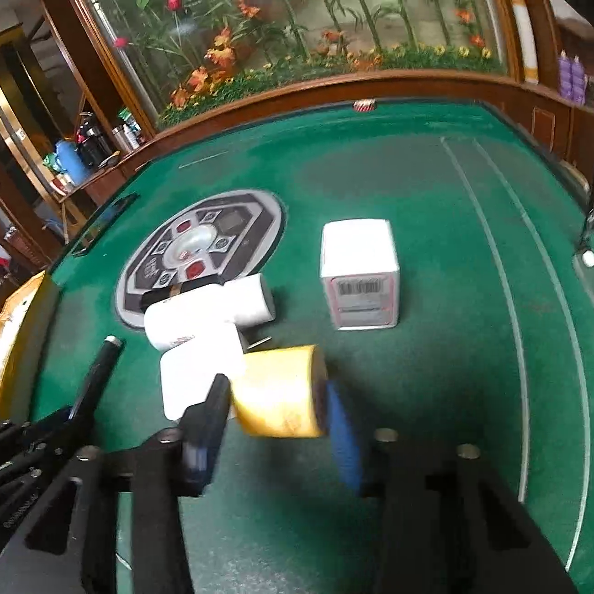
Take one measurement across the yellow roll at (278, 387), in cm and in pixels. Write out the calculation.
Physical size ≈ 3.7 cm
Endpoints: (278, 349), (278, 437)
Size in pixels = 437 − 349 = 88 px
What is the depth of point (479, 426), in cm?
9.6
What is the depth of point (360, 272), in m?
0.115
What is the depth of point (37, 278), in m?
0.315
